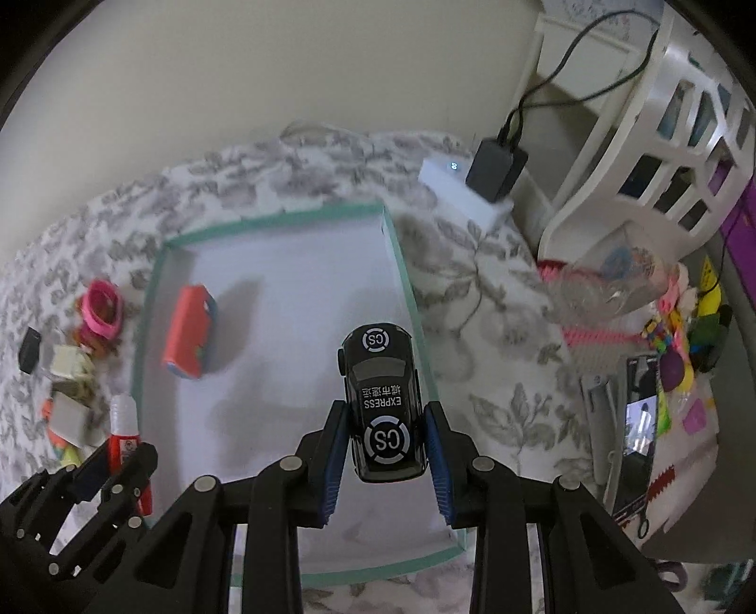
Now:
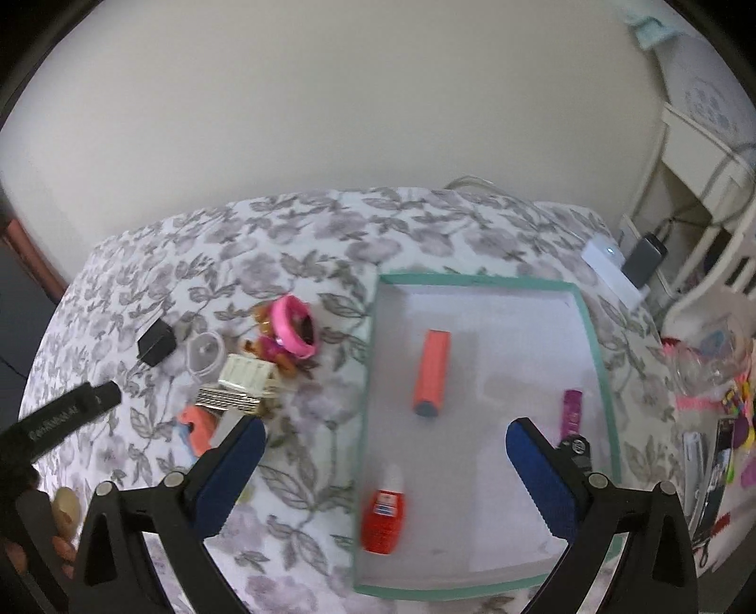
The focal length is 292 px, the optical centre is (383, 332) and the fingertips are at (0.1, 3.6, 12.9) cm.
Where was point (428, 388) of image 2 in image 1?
[171, 348]
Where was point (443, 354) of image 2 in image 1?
[193, 310]
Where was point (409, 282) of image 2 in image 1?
[194, 240]
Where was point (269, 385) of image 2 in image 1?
[84, 368]
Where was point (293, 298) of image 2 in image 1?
[100, 282]
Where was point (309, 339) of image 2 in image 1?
[112, 318]
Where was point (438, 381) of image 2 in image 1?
[181, 340]
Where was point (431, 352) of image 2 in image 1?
[179, 309]
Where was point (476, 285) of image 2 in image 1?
[263, 228]
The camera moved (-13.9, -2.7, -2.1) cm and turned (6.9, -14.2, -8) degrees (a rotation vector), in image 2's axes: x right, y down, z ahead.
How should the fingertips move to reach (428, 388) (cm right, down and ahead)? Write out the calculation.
Match in image 1: (171, 348)
Lens distortion: too large to triangulate
Estimated depth ~ 21.5 cm
Right of the camera = (x - centre x) * depth / focal length = (428 - 383) * 21.5 / 292 = 3.3 cm
Down from the camera = (y - centre y) * depth / focal length = (388 - 332) * 21.5 / 292 = 4.1 cm
Offset = (right, down, depth) - fingertips = (3.3, 4.1, 21.5) - (0.1, 3.6, 12.9) = (3.2, 0.5, 8.6) cm
If I closed now, would that point be between the fingertips? no
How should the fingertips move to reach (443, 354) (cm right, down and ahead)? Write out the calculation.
Match in image 1: (193, 310)
Lens distortion: too large to triangulate
Estimated depth ~ 23.0 cm
Right of the camera = (x - centre x) * depth / focal length = (443 - 383) * 23.0 / 292 = 4.7 cm
Down from the camera = (y - centre y) * depth / focal length = (354 - 332) * 23.0 / 292 = 1.7 cm
Offset = (right, down, depth) - fingertips = (4.7, 1.7, 23.0) - (0.1, 3.6, 12.9) = (4.6, -1.9, 10.1) cm
If I closed now, would that point be between the fingertips? no
